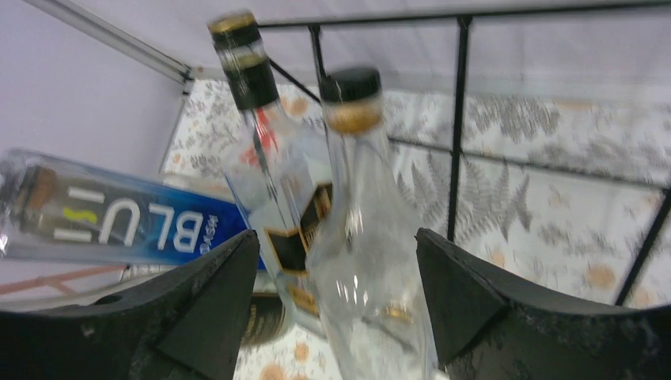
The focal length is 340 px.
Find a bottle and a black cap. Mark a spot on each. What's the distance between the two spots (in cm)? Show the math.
Bottle: at (366, 288), depth ≈ 20.9 cm
Black cap: at (353, 83), depth ≈ 15.1 cm
Difference in the image plane ≈ 10.7 cm
Depth difference = 20.9 − 15.1 = 5.8 cm
Distance = √(difference in the image plane² + depth difference²) = √(10.7² + 5.8²) = 12.2 cm
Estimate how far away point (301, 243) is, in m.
0.252
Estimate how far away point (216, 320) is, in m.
0.101
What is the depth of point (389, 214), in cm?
18.9
